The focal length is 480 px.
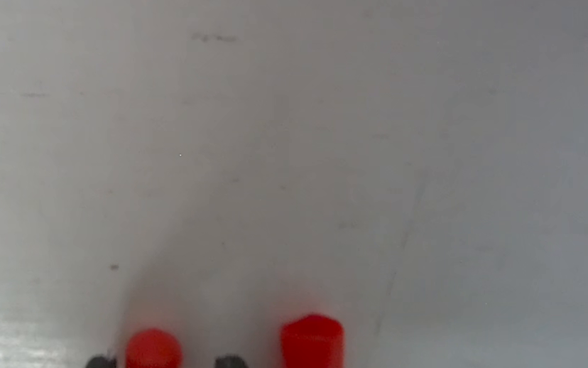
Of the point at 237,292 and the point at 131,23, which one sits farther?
the point at 237,292

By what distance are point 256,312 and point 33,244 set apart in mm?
49

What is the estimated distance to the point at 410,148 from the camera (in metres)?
0.107

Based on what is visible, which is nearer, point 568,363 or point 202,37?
point 202,37

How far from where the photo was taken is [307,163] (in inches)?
4.01

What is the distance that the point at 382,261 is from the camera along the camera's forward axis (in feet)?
0.368

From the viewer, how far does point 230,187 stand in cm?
9.9

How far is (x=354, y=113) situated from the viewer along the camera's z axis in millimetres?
102

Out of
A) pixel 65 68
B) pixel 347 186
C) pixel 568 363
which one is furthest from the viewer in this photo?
pixel 568 363

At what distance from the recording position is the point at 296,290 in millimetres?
109

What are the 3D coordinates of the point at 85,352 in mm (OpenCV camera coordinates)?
(-45, 34, 100)

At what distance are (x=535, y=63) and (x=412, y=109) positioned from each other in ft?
0.081

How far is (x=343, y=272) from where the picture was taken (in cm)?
11.1

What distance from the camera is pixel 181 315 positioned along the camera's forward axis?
104 mm

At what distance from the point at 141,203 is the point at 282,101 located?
0.112 feet

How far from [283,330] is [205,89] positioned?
0.162ft

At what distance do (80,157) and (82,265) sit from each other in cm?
2.2

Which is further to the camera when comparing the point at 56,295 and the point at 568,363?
the point at 568,363

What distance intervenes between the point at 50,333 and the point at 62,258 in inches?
0.64

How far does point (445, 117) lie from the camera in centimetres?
10.7

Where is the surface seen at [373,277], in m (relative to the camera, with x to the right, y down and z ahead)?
(0.015, 0.017, 0.113)

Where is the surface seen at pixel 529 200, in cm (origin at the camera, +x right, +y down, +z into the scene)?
(4.5, 0.2, 11.7)

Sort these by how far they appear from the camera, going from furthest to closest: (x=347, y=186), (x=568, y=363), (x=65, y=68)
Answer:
(x=568, y=363), (x=347, y=186), (x=65, y=68)
